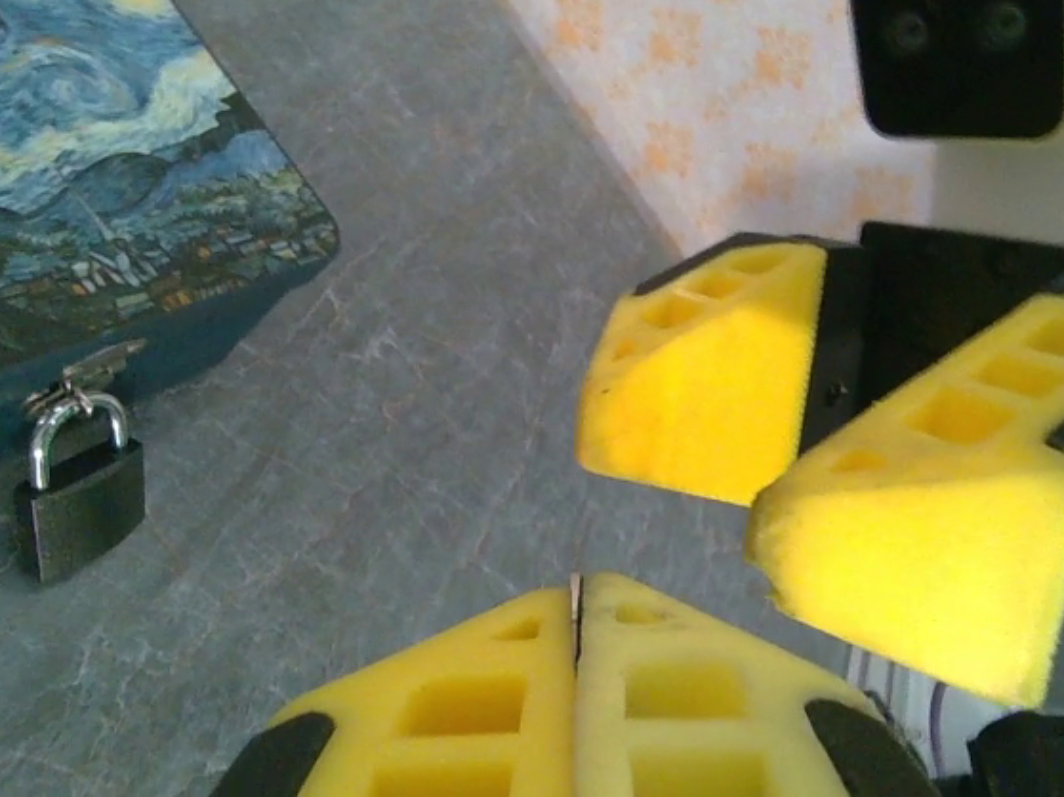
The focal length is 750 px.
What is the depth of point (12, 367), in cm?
15.3
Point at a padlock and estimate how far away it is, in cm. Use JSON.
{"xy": [82, 502], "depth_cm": 19.5}
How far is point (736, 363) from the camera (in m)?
0.14
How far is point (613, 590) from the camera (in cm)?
8.6
